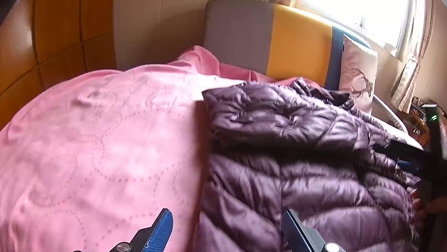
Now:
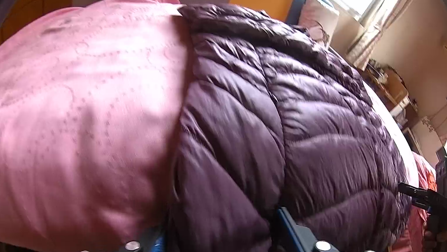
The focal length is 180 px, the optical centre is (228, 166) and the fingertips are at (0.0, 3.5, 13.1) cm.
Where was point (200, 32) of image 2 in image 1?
[214, 152]
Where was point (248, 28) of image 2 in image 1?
[272, 138]
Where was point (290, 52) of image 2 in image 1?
[327, 158]
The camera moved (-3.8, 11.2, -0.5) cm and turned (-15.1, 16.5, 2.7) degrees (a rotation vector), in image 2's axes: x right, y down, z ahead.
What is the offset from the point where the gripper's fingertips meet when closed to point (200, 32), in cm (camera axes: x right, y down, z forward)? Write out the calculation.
Match in image 1: (214, 152)
Lens distortion: too large to triangulate
Depth by eye ≈ 19.7 cm
Right of the camera ≈ -3.9 cm
Down from the camera ≈ -18.7 cm
From the fingertips = (right, down, depth) − fingertips = (-3.9, -18.7, 19.7) − (0.0, 3.5, 13.1) = (-3.9, -22.2, 6.6) cm
Between the fingers? no
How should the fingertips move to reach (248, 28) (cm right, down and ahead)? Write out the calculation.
Match in image 1: (272, 138)
Lens distortion: too large to triangulate
Depth by eye ≈ 20.4 cm
Right of the camera ≈ 2.9 cm
Down from the camera ≈ -20.0 cm
From the fingertips = (right, down, depth) − fingertips = (2.9, -20.0, 20.4) − (0.0, 3.5, 13.1) = (2.9, -23.5, 7.3) cm
Between the fingers? no
